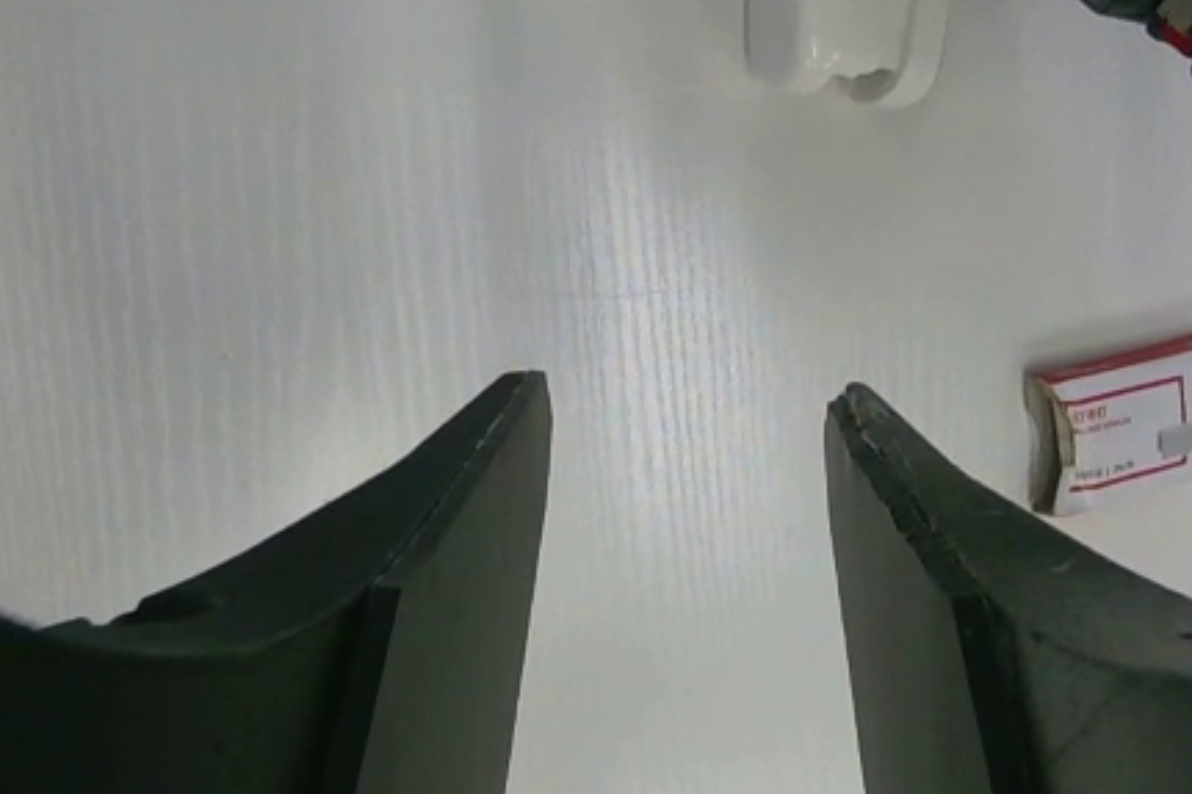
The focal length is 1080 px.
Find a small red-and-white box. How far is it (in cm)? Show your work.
Pixel: (1138, 419)
Edges: (1116, 356), (1148, 485)
Apparent size = sqrt((1148 - 1116)**2 + (485 - 356)**2) = 133 px
Actual size ~ 3.9 cm
Depth = focal length * actual size / apparent size = 1080 * 3.9 / 133 = 31.7 cm
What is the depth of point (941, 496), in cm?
10.1
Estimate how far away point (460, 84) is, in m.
0.23
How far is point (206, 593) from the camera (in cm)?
7.7
